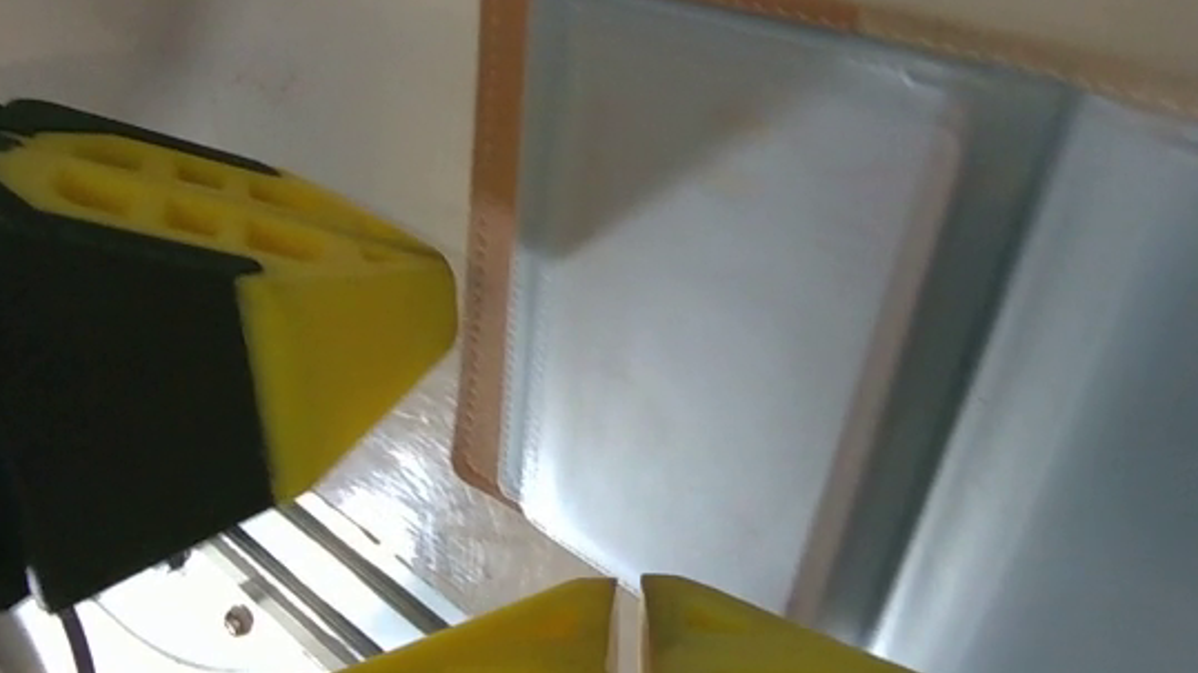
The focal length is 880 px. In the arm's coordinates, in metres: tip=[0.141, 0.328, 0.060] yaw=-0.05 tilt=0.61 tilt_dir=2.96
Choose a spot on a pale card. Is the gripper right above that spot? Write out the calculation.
Pale card: at (779, 334)
Going straight down, the gripper lands at: (782, 465)
Offset right in the picture: about -0.002 m
Offset up in the picture: about 0.019 m
Picture right, in the arm's axes = (cos(yaw), sin(yaw)) = (cos(-0.05), sin(-0.05)) = (0.999, -0.050)
Picture up, in the arm's axes = (-sin(yaw), cos(yaw)) = (0.050, 0.999)
Move = offset right * picture right + offset up * picture up = -0.002 * (0.999, -0.050) + 0.019 * (0.050, 0.999) = (-0.001, 0.019) m
Goal = tip + move = (0.141, 0.328) + (-0.001, 0.019) = (0.140, 0.347) m
Distance to move = sqrt((-0.001)^2 + 0.019^2) = 0.019 m
Lined up (within 0.02 m)? 0.019 < 0.02, so yes
